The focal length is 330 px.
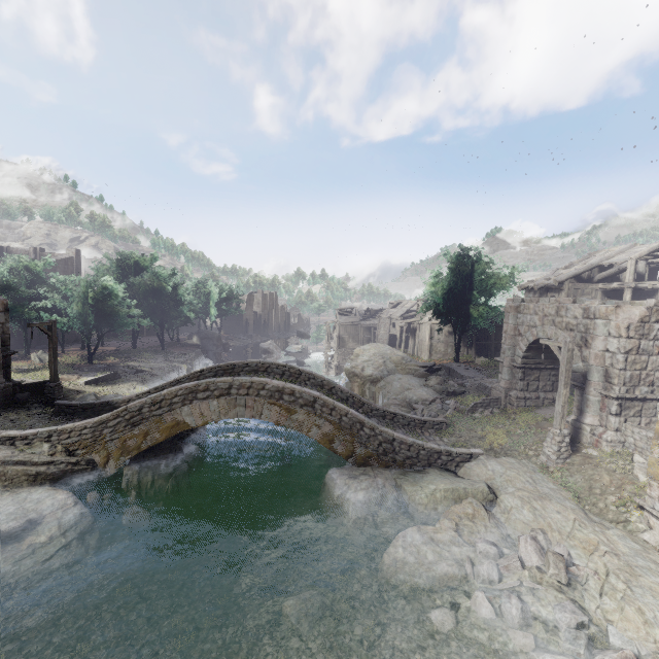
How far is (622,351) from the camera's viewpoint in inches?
503

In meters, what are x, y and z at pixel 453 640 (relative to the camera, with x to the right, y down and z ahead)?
(2.86, 7.18, 7.59)

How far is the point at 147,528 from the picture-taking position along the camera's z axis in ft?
38.3

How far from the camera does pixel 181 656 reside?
760 cm

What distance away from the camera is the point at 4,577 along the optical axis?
916cm

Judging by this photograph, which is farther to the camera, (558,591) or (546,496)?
(546,496)

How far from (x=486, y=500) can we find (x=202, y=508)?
1073cm

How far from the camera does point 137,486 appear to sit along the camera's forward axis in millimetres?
13047

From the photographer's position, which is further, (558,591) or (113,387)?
(113,387)

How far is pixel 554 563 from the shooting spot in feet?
28.5

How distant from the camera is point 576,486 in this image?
11789 millimetres

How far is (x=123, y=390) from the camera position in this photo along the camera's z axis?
2481cm

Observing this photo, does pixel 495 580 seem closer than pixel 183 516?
Yes

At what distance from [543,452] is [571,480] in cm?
156

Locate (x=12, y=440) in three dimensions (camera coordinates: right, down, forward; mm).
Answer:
(-12470, 4359, 12977)

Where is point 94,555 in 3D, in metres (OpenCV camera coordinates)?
(-7.35, 7.06, 10.29)

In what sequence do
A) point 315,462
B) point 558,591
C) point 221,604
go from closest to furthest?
1. point 558,591
2. point 221,604
3. point 315,462

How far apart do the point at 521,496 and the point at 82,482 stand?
16.2 m

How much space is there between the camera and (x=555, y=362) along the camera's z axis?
60.8 feet

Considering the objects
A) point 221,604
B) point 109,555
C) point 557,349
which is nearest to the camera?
point 221,604

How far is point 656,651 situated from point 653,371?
32.6 feet

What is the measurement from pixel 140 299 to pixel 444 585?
41.7 m

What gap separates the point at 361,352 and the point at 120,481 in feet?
116
